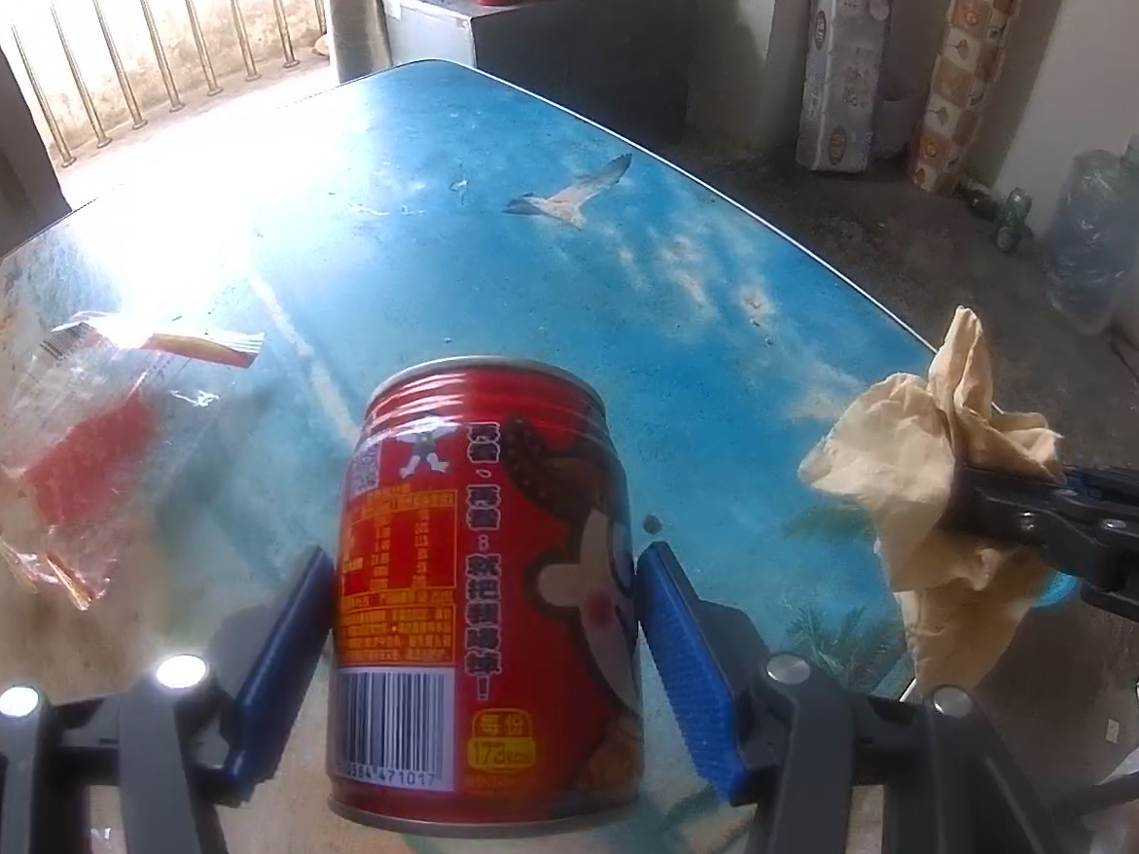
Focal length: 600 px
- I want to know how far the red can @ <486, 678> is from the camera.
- about 8.8 cm
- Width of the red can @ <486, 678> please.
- about 5.4 cm
